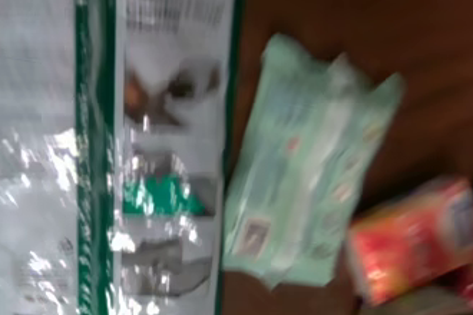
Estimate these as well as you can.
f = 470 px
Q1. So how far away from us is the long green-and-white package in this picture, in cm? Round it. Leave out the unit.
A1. 23

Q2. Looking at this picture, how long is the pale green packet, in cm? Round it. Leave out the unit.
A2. 13

